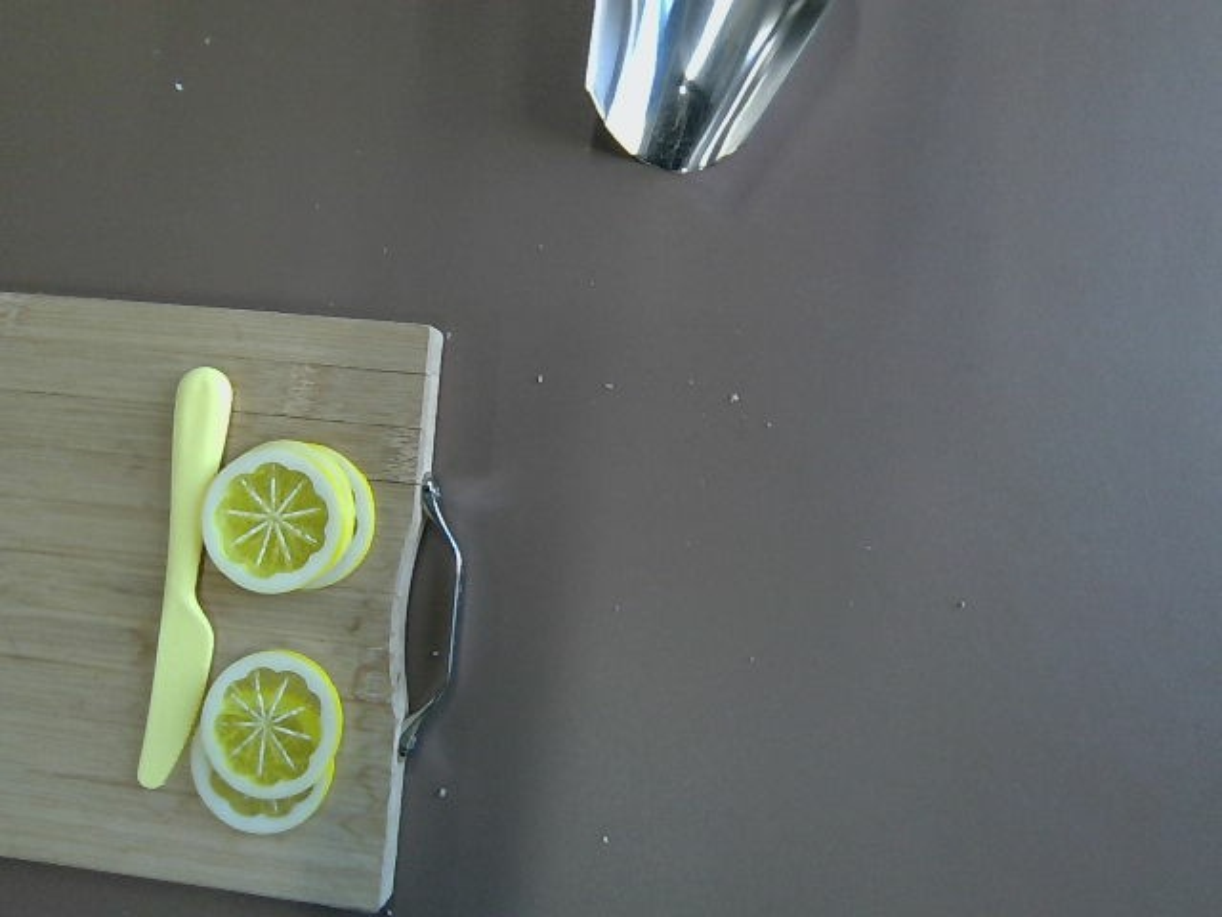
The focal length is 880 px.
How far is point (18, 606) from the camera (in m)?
0.371
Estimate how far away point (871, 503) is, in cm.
35.6
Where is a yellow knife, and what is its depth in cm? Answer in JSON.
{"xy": [184, 575], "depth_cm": 35.7}
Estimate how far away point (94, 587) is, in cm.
36.7
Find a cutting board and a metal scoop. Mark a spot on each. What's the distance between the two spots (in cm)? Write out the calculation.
Cutting board: at (115, 402), depth ≈ 36.8 cm
Metal scoop: at (697, 65), depth ≈ 34.4 cm
Offset across the image ≈ 27.3 cm
Depth offset = 36.8 − 34.4 = 2.4 cm
Distance = √(offset across the image² + depth offset²) = √(27.3² + 2.4²) = 27.4 cm
